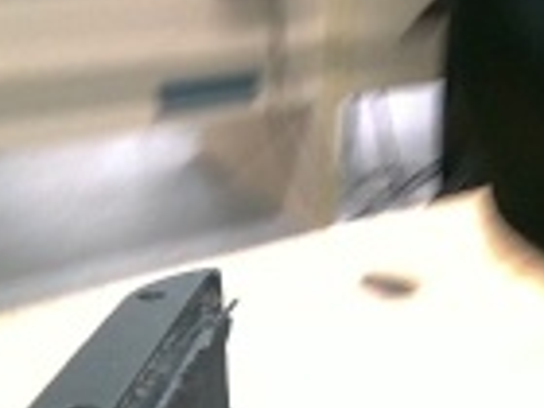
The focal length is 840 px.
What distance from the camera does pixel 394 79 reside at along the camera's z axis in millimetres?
1883

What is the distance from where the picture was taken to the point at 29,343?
20.18 inches

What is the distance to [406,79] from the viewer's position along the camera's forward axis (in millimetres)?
1901

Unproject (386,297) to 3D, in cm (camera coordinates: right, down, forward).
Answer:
(8.0, 6.4, 56.6)

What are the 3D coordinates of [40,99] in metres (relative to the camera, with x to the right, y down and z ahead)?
(-0.380, -0.172, 1.499)

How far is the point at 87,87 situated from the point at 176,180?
2.052 feet

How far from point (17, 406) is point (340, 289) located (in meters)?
0.221

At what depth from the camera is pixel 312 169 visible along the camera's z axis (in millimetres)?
1875

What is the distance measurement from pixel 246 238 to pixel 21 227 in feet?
1.581

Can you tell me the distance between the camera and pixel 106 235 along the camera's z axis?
73.85 inches

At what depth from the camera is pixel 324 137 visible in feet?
6.043

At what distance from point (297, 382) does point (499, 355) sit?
128mm

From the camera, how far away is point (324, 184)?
6.193 ft

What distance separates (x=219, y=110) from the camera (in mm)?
1695

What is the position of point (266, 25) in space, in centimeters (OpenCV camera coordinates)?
(-0.3, -34.1, 167.3)

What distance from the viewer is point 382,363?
496mm
